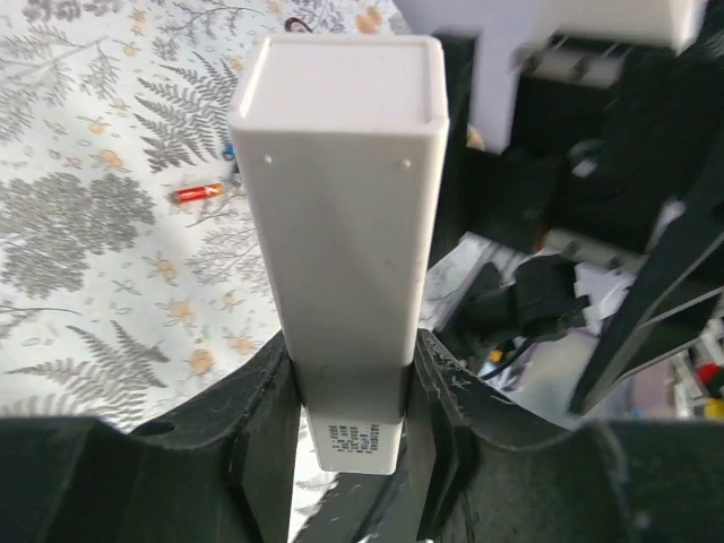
how far is it the spot at pixel (191, 216) to the spot at pixel (39, 215)
Give it in m.
approx. 0.111 m
how far is it the spot at pixel (351, 282) to the spot at pixel (565, 378)
Give it in m.
approx. 0.730 m
how far is it the spot at pixel (688, 137) to the spot at pixel (84, 285)
Give it in m.
approx. 0.359 m
Which of the spot at pixel (191, 216) or the spot at pixel (84, 285) is the shorter distance from the camera?
the spot at pixel (84, 285)
